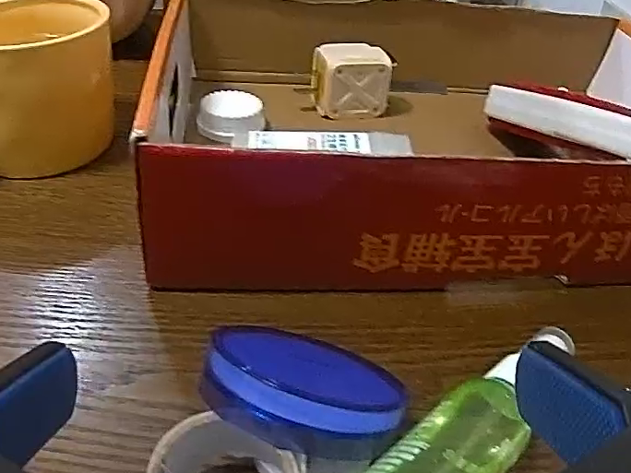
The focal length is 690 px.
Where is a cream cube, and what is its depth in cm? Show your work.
Position in the image: (352, 80)
Opposite edges: (311, 81), (391, 81)
Span in pixels = 391 − 311 = 80 px
True span ≈ 5.0 cm
Distance = focal length × true span ÷ span in pixels = 690 × 5.0 ÷ 80 = 43.1 cm
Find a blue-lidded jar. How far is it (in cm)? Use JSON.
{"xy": [306, 394], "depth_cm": 18.8}
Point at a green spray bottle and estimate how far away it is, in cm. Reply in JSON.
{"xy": [422, 472], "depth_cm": 18.2}
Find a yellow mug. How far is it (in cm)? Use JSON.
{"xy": [25, 89], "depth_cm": 32.4}
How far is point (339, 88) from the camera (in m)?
0.421
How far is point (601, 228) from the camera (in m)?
0.284
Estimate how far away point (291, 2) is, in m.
0.448
